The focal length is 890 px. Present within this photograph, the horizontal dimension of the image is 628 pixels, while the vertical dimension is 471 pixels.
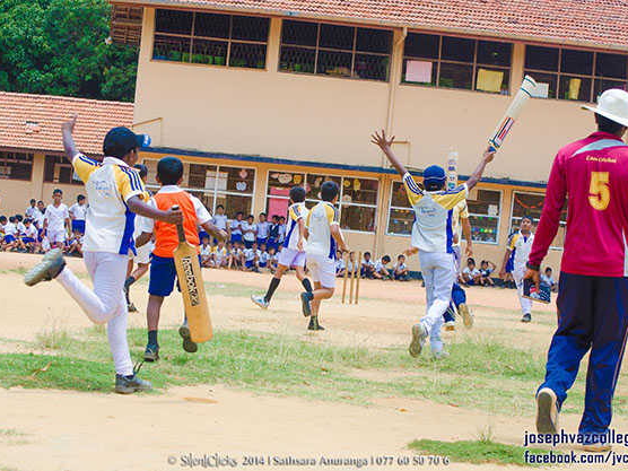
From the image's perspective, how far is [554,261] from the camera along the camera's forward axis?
28.4 metres

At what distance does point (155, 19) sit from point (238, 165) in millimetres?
5025

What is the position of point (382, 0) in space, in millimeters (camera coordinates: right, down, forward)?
(2131, -7329, 27702)

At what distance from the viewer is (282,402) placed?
6639 mm

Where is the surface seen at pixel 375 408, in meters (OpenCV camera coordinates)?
(0.47, 1.31, 6.74)

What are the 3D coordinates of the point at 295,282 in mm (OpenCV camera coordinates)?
(-475, 1208, 22591)

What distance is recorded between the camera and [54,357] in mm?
7428

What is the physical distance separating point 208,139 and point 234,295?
36.4ft

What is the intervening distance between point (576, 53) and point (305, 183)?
941 cm

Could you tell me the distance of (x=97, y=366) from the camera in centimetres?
732

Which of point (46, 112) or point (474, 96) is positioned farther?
point (46, 112)

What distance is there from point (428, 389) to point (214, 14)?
21.0m

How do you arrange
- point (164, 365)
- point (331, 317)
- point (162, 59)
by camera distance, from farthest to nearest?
point (162, 59) > point (331, 317) > point (164, 365)

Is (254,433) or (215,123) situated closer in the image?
(254,433)

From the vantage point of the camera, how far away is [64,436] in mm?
4820

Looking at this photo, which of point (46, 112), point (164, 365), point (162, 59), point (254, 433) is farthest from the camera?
point (46, 112)

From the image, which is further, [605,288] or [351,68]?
[351,68]

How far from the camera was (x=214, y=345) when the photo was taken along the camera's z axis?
9.19 meters

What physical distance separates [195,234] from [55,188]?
26672 millimetres

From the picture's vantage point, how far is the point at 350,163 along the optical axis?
27195 millimetres

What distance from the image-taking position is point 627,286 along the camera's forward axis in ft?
18.4

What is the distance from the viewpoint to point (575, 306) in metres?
5.65

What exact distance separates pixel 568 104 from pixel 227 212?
11.1 meters
